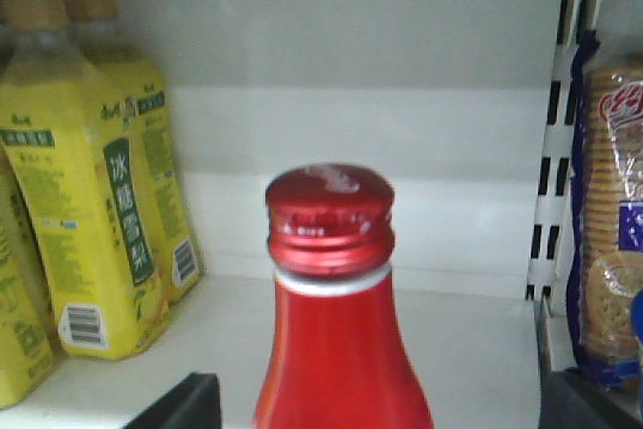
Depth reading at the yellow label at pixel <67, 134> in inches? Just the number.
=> 12.8
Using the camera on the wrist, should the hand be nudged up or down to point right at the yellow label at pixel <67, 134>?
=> up
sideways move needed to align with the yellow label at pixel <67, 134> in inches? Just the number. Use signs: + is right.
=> -6.6
